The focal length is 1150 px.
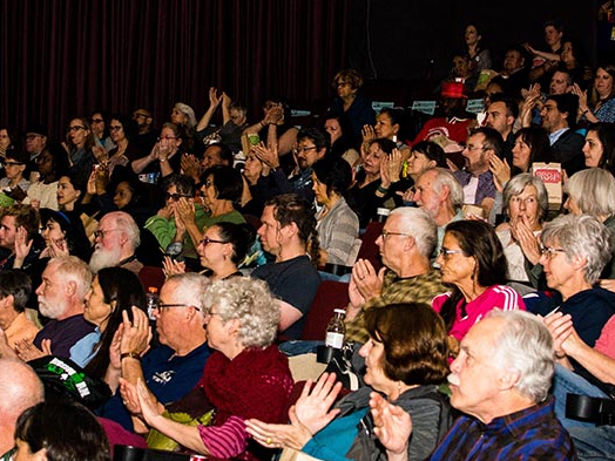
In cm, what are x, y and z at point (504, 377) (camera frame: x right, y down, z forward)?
(43, 32, 256)

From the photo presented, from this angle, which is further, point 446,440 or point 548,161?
point 548,161

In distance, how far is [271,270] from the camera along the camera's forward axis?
5.02 metres

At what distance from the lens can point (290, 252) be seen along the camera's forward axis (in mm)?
5095

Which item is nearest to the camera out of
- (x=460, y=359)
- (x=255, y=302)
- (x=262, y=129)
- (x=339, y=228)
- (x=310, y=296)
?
(x=460, y=359)

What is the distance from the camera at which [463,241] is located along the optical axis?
3912mm

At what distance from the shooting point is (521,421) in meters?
2.51

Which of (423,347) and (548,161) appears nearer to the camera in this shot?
(423,347)

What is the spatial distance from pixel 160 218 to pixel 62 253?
0.95 meters

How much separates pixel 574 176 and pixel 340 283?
1080 mm

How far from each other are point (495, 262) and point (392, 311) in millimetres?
1085

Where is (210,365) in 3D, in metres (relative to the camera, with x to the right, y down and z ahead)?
(-0.30, 0.42, 3.58)

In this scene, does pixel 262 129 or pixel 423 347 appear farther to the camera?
pixel 262 129

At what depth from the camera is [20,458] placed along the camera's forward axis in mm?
2631

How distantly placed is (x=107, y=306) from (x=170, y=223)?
219cm

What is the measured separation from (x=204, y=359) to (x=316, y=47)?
24.2 feet

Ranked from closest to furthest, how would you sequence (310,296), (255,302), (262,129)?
(255,302)
(310,296)
(262,129)

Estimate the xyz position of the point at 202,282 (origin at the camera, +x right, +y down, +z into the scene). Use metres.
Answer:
(-0.38, 0.19, 4.12)

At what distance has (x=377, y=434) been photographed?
262 cm

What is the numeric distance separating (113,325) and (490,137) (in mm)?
2594

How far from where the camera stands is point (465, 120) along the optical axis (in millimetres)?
7873

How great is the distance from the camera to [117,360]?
4.05m

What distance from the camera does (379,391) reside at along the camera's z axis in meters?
2.96
